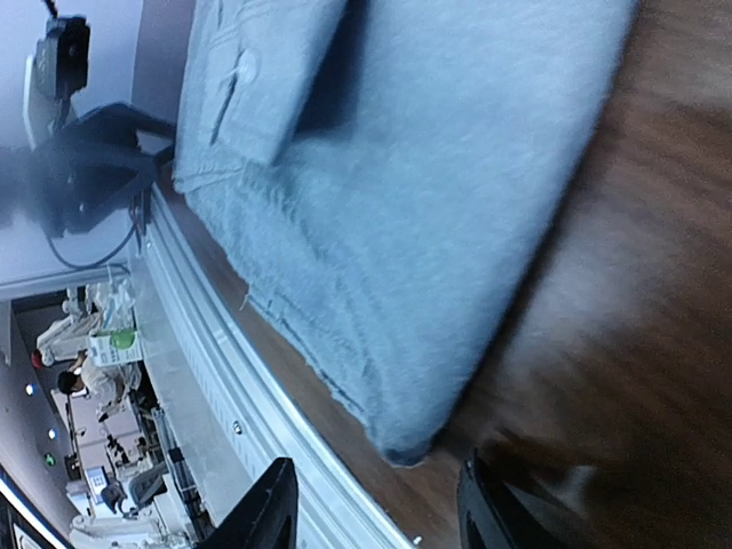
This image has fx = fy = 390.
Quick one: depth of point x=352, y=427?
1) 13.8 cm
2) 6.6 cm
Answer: 1
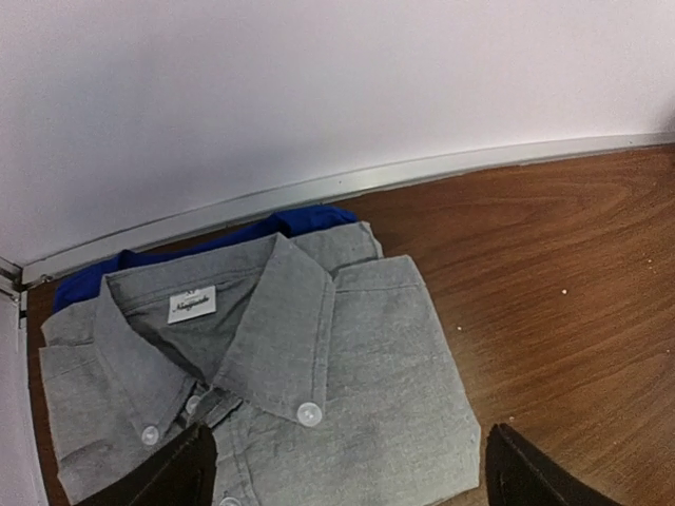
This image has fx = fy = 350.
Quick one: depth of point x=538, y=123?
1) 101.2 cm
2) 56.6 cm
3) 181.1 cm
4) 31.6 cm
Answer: 4
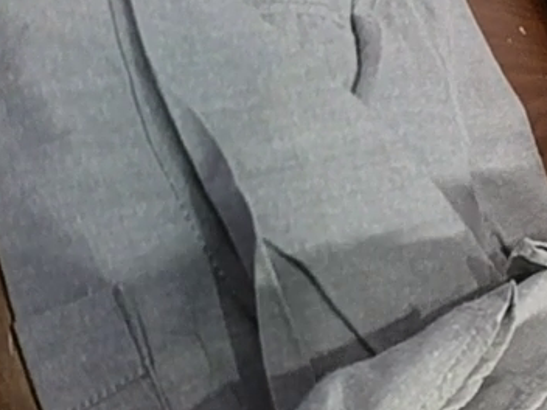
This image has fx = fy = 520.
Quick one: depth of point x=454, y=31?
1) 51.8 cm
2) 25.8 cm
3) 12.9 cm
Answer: 2
